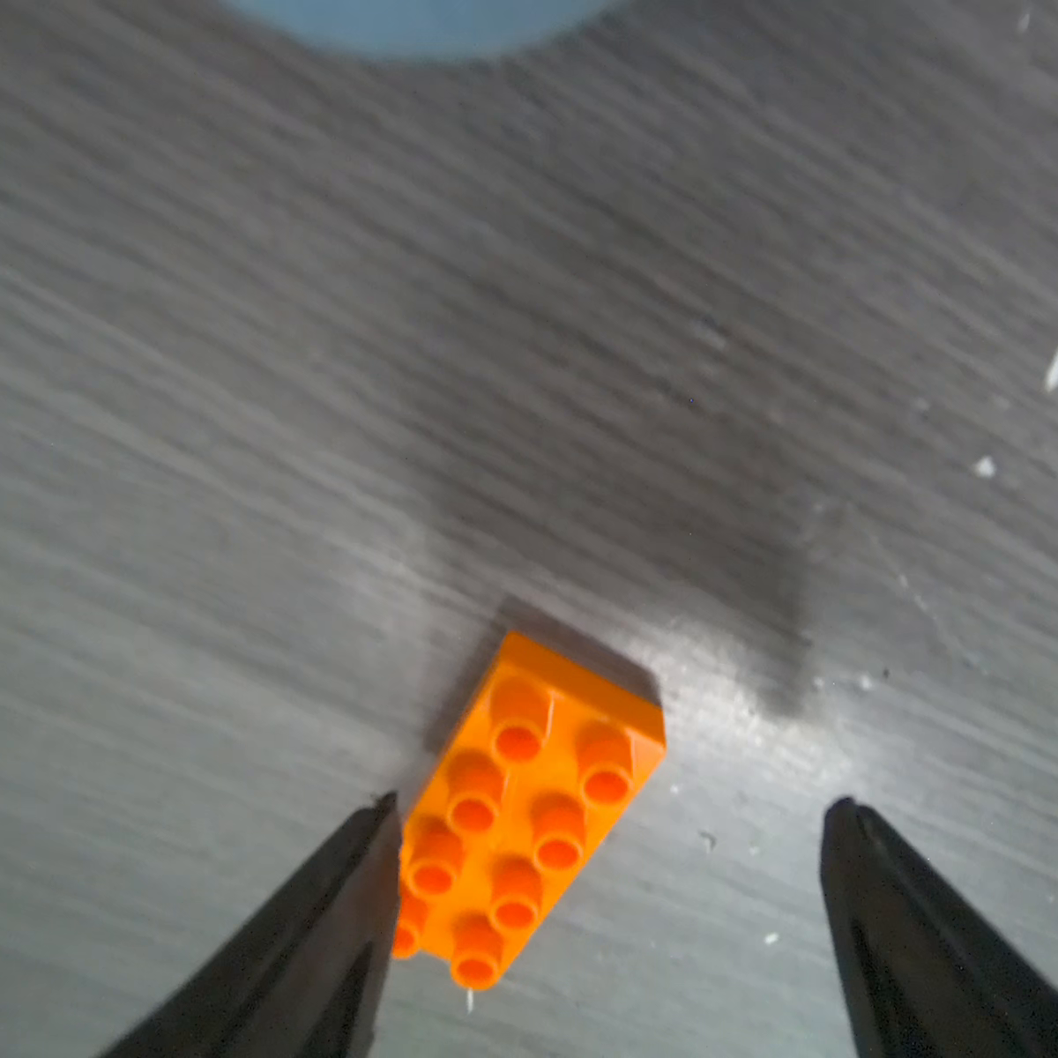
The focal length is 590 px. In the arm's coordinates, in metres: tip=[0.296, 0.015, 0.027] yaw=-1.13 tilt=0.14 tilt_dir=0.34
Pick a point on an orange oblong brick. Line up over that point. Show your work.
Orange oblong brick: pixel (529, 808)
Where the gripper would land: (601, 826)
Error right in the picture ≈ -0.012 m
Error up in the picture ≈ 0.002 m
Picture right, in the arm's axes = (cos(yaw), sin(yaw)) = (cos(-1.13), sin(-1.13)) = (0.427, -0.904)
Picture up, in the arm's axes = (-sin(yaw), cos(yaw)) = (0.904, 0.427)
Move = error right · picture right + error up · picture up = -0.012 · (0.427, -0.904) + 0.002 · (0.904, 0.427) = (-0.003, 0.012) m
Goal = tip + move = (0.296, 0.015) + (-0.003, 0.012) = (0.293, 0.027) m
Distance to move = √((-0.003)² + 0.012²) = 0.012 m
Lined up to begin with (within 0.02 m)? 0.012 < 0.02, so yes
